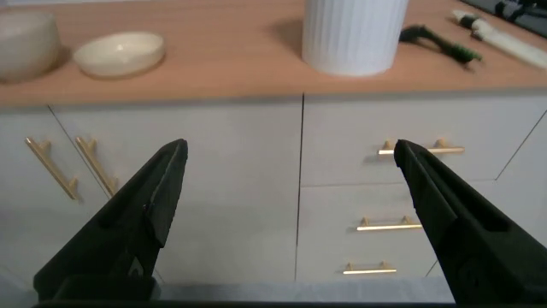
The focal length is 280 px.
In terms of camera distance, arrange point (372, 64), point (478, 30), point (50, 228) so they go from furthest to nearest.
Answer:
point (50, 228), point (478, 30), point (372, 64)

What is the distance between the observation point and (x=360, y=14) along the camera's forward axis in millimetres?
337

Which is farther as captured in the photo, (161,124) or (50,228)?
(50,228)

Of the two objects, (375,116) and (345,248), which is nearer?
(375,116)

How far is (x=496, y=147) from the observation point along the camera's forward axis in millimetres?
479

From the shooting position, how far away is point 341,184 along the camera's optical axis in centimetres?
53.7

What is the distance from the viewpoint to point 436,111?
427 millimetres

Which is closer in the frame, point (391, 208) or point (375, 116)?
point (375, 116)

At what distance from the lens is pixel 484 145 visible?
474 mm

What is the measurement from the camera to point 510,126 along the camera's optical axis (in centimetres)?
44.8

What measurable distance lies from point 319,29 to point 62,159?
49.4 cm

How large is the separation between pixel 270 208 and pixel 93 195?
1.224ft

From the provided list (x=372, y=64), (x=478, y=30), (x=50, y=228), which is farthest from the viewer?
(x=50, y=228)

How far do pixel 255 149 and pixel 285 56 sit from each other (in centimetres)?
16.1

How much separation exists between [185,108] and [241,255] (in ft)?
1.535

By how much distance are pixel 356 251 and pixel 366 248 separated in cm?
2.5

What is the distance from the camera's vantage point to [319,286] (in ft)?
2.974

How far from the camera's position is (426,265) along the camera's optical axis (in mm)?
771

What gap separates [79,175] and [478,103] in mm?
705

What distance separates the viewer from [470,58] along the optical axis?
1.286 feet

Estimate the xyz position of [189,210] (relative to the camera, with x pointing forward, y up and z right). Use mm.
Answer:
(606, -126, -176)

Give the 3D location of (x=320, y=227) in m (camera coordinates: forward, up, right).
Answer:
(0.635, -0.169, 0.113)

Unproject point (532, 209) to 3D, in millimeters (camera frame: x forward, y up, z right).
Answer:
(596, -123, 572)
